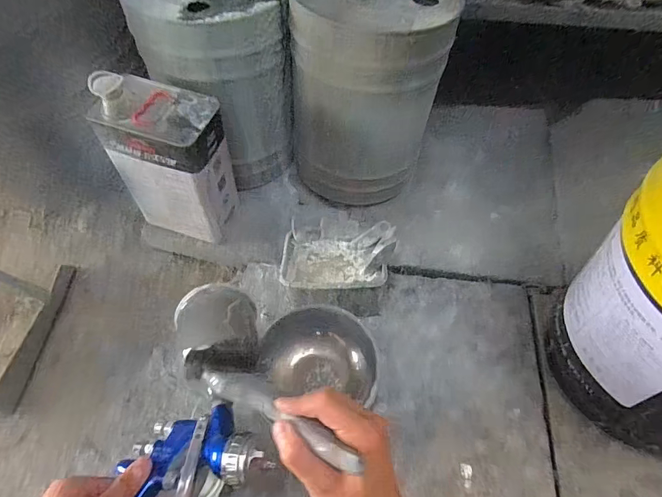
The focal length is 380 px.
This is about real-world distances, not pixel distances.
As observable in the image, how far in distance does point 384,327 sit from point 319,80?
15.50 inches

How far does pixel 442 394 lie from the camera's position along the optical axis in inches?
21.35

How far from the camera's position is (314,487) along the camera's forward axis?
28.3 cm

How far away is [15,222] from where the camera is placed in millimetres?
802

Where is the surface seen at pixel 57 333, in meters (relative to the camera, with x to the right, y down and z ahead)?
(-0.496, 0.154, 0.692)

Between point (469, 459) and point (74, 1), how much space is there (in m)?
0.920

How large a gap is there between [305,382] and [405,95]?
1.491 ft

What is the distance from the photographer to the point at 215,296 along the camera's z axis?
452 millimetres

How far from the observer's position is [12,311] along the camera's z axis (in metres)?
0.703

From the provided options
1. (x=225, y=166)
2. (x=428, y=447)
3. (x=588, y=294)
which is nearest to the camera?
(x=588, y=294)

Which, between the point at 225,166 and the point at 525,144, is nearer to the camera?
the point at 225,166

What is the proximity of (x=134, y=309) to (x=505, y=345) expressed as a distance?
65.7 cm

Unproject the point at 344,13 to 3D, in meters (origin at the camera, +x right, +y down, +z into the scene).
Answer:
(0.019, -0.331, 0.539)

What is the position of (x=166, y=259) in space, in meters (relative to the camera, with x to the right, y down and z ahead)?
(-0.341, 0.022, 0.791)

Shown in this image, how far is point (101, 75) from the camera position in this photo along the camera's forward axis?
19.76 inches

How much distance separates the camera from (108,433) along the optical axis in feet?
1.990

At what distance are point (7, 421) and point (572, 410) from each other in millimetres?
853

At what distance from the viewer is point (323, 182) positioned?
0.725m

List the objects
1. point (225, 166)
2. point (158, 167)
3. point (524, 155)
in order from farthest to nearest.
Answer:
point (524, 155) > point (225, 166) > point (158, 167)

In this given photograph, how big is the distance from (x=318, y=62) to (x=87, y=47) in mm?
431

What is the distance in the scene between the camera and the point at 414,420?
526 millimetres

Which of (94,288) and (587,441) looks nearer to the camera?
(587,441)

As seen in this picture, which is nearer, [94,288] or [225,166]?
[225,166]
